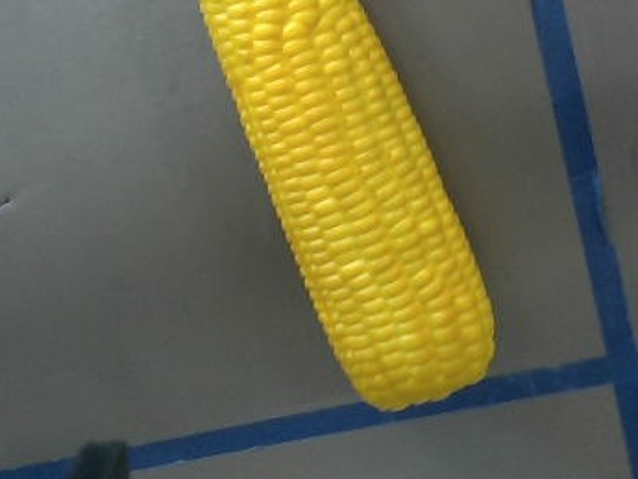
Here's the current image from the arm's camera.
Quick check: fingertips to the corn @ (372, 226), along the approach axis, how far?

The remaining forward travel before the fingers are even with the corn @ (372, 226) is 0.076 metres.

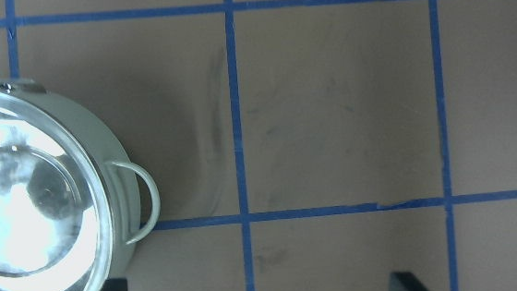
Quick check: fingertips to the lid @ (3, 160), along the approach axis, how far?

The remaining forward travel before the fingers are even with the lid @ (3, 160) is 0.266 metres.

